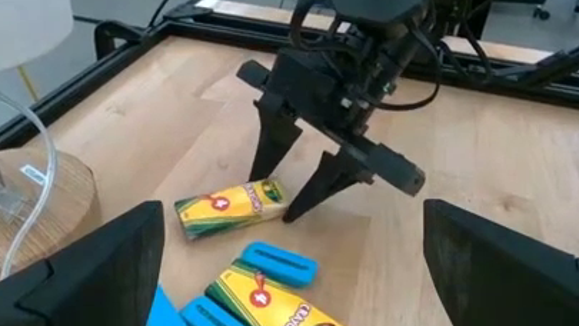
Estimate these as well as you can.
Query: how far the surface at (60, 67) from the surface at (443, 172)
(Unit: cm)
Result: 225.8 cm.
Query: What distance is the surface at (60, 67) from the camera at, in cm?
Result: 223.7 cm.
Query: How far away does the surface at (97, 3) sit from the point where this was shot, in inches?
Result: 124.6 in.
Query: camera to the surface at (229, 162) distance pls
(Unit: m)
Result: 0.457 m.
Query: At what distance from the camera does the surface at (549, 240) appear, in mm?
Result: 408 mm.
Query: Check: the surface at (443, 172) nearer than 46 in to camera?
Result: Yes.
